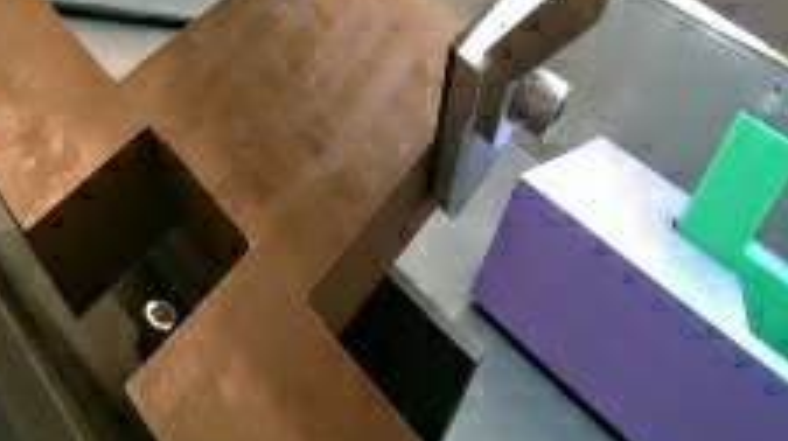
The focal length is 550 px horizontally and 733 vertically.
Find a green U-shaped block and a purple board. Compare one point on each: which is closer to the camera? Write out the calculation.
Green U-shaped block: pixel (751, 166), depth ~ 27.3 cm
Purple board: pixel (586, 271), depth ~ 22.7 cm
Depths: 22.7 < 27.3
Closer to the camera: purple board
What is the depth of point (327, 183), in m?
0.116
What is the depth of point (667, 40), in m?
0.475
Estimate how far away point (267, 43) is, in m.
0.134
